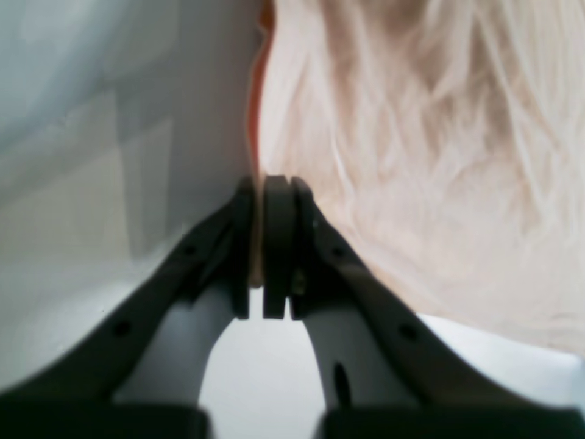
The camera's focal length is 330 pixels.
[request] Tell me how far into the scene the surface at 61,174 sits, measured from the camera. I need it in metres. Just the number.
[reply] 0.096
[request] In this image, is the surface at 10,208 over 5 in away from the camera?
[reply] No
